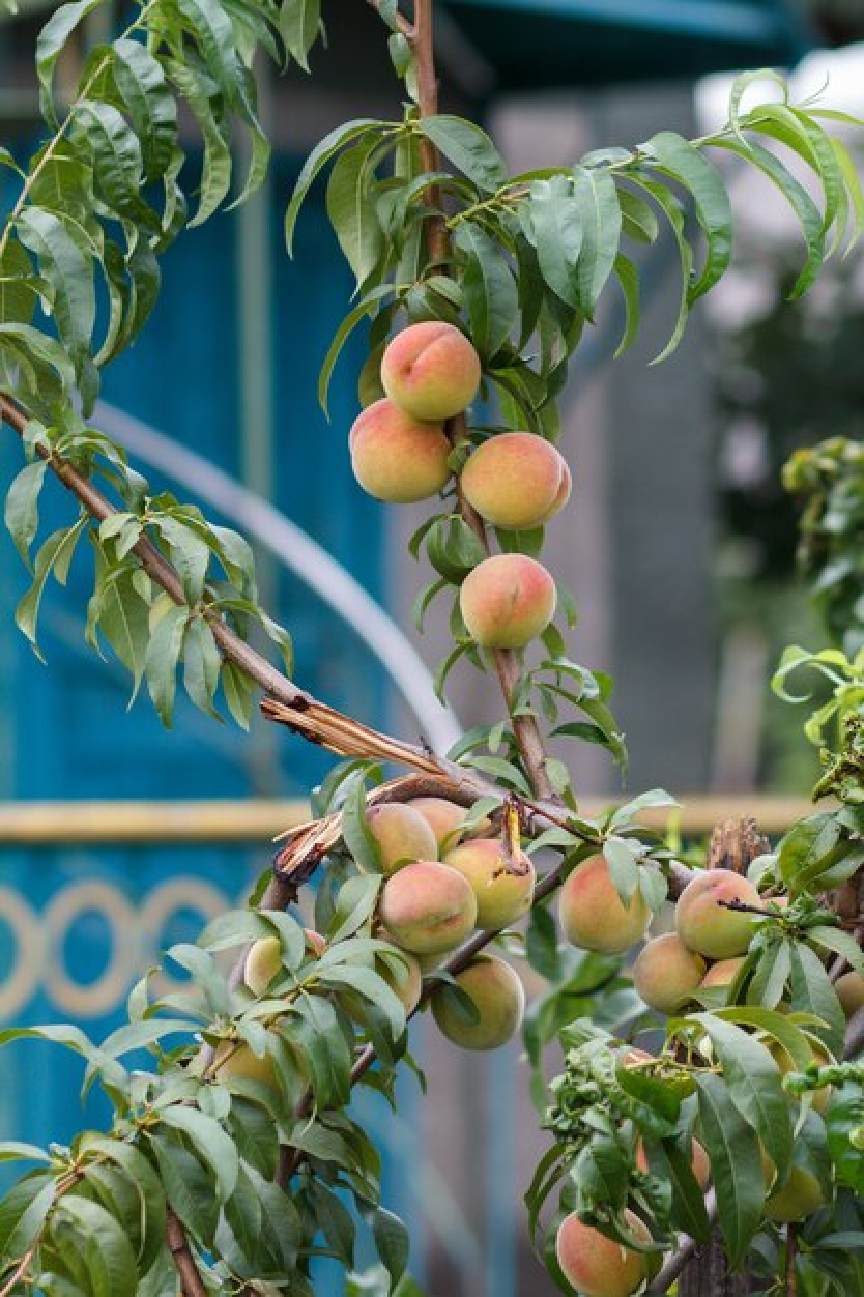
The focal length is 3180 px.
Would you mind estimating how wide the cluster of peaches at pixel (485, 475) is? -> 0.11 metres
is the ripe peach at pixel (516, 481) thinner than 0.029 metres across -> No
The cluster of peaches at pixel (485, 475) — how long is it? -> 0.19 metres
What's the camera depth reading for the cluster of peaches at pixel (485, 475)? -> 1.86 metres
